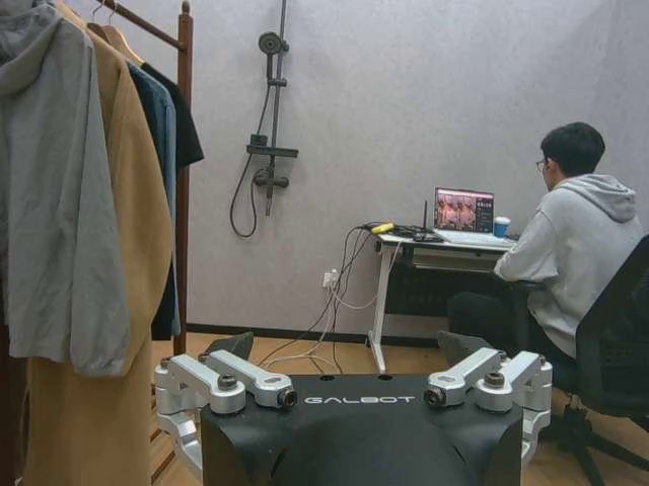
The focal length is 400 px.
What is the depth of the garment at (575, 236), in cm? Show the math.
True size ~ 52.9 cm
Opposite edges: (533, 314), (609, 176)
Size in pixels = sqrt((609 - 533)**2 + (314 - 176)**2) = 158 px
Depth = focal length * true size / size in pixels = 400 * 52.9 / 158 = 133.9 cm
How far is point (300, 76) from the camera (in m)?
2.15
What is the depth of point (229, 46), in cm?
210.8
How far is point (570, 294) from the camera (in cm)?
130.4
